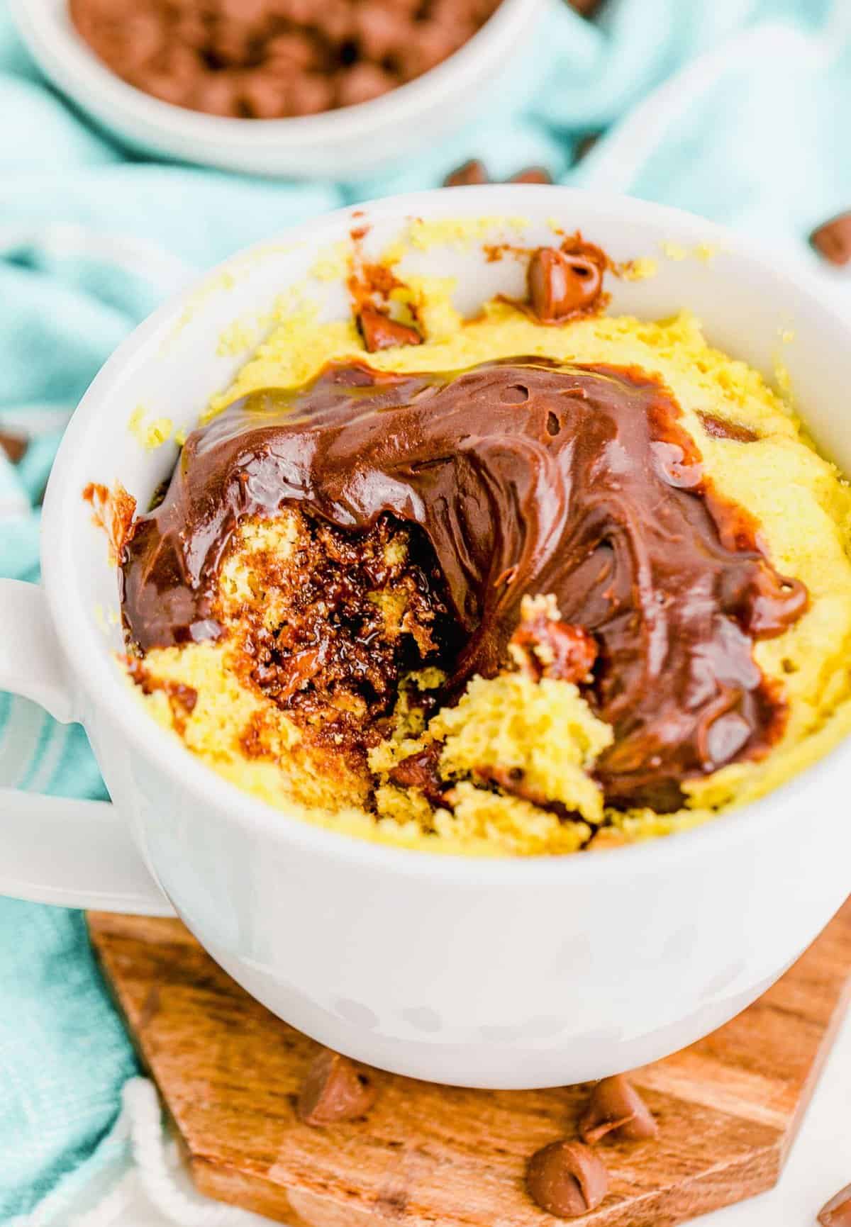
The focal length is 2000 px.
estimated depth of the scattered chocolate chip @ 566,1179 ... 25.3 centimetres.
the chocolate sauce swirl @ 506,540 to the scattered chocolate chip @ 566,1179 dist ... 8.2 centimetres.
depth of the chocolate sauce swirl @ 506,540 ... 24.2 centimetres.
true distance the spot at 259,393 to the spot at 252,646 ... 3.7 centimetres.
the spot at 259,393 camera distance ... 26.6 centimetres.
